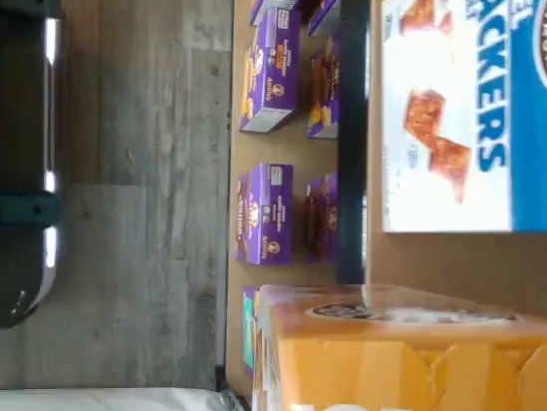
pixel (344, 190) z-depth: 0.416 m.
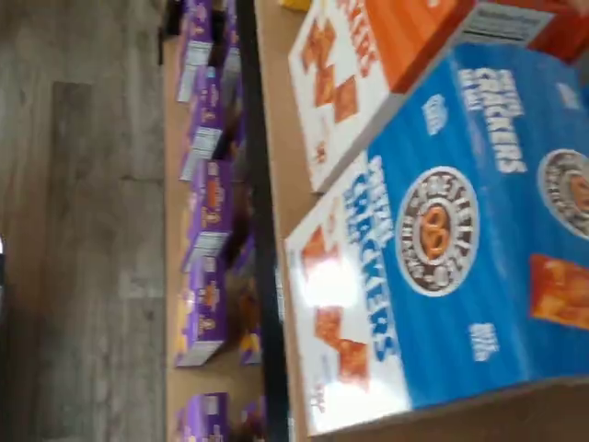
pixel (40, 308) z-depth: 1.028 m.
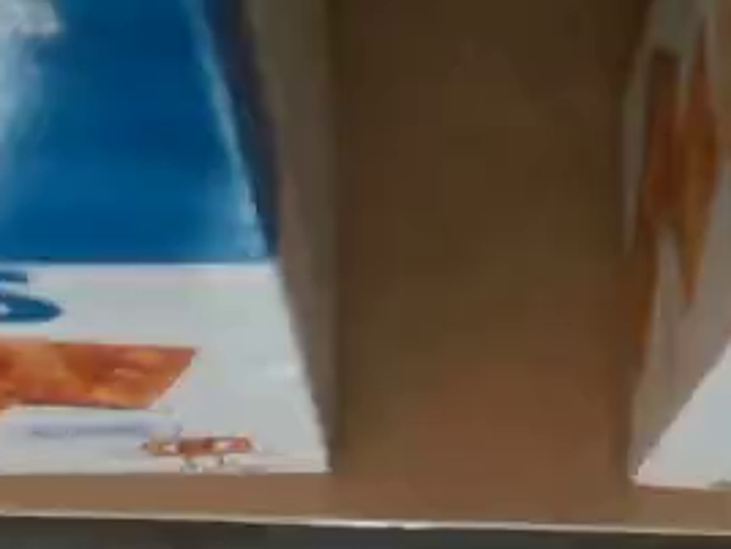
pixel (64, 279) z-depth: 0.179 m.
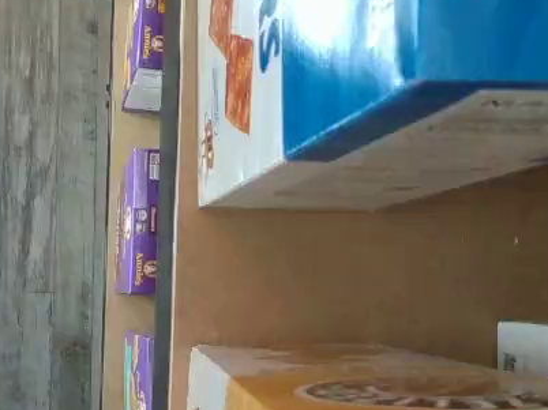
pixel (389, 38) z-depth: 0.134 m.
